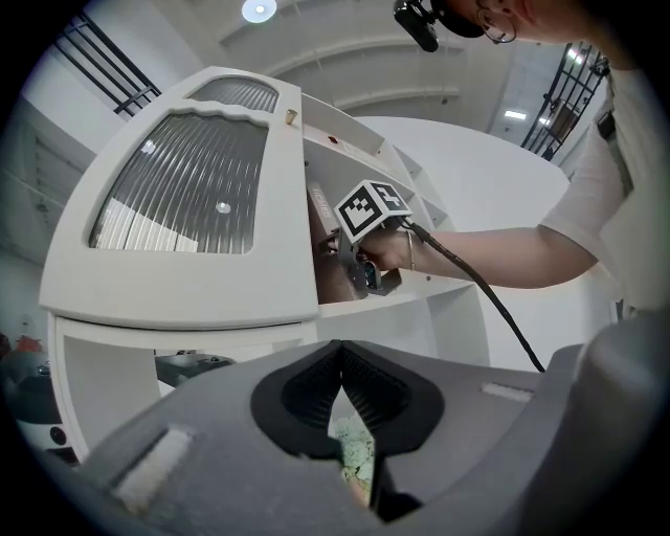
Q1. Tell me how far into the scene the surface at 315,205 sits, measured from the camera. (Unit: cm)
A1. 30.3

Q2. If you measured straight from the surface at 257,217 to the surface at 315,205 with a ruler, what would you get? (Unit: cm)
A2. 17.6

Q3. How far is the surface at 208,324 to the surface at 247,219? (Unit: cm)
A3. 10.3

